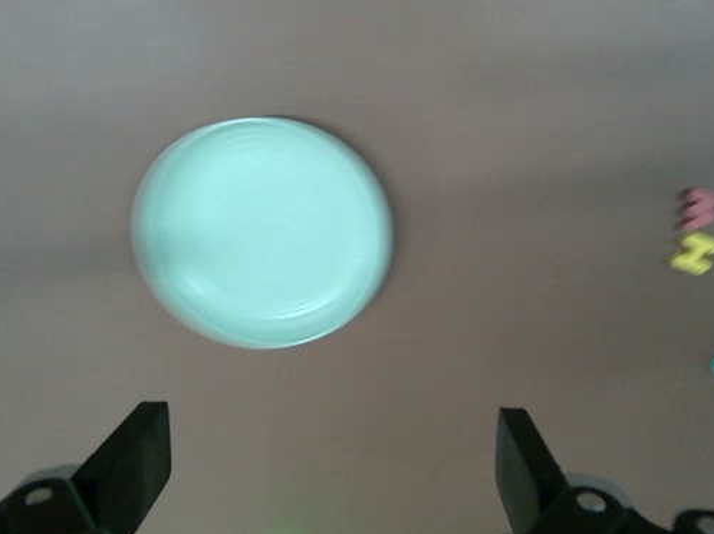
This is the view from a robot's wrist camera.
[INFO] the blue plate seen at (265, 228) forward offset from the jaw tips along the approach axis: 12.2 in
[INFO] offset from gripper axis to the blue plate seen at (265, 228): left 3.1 in and up 1.2 in
